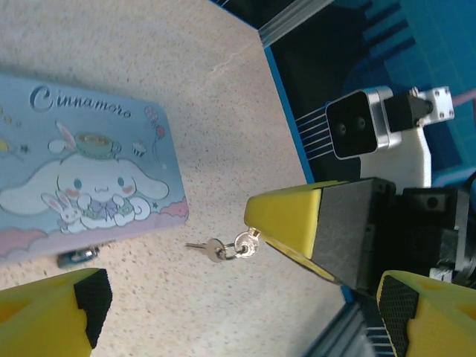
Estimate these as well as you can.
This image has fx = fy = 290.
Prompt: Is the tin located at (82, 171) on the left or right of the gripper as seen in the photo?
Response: left

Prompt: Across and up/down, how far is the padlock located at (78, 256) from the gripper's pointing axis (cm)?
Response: left: 13.5, down: 9.2

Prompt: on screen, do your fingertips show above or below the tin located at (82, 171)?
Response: below

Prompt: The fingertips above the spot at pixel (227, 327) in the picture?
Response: yes

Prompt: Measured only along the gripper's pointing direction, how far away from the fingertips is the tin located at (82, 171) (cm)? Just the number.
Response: 12.9

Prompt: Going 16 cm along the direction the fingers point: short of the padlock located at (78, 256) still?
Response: no

